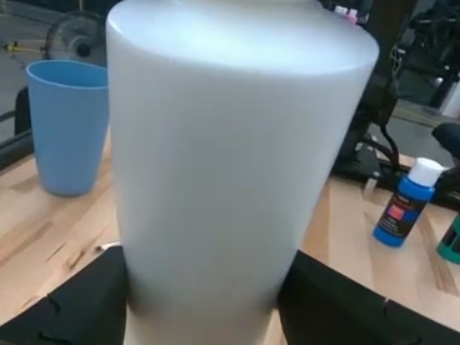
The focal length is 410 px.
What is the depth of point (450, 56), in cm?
163.3
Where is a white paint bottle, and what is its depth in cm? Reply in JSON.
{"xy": [240, 65], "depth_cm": 5.4}
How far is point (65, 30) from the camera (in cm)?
302.5
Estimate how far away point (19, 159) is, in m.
0.47
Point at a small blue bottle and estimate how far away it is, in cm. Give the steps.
Pixel: (413, 196)
Edge pixels: (382, 242), (433, 161)
Apparent size = √((433 - 382)² + (242 - 161)²) = 96 px
Physical size ≈ 10.3 cm
Distance from the camera = focal length × physical size / apparent size = 410 × 10.3 / 96 = 44.0 cm
